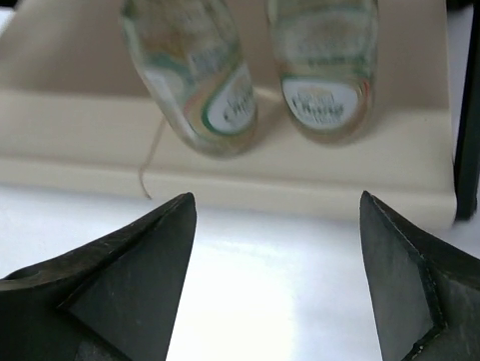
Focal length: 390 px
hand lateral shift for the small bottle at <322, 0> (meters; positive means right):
0.021
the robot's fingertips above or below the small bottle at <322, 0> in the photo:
below
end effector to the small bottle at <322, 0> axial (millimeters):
104
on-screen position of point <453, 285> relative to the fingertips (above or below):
below
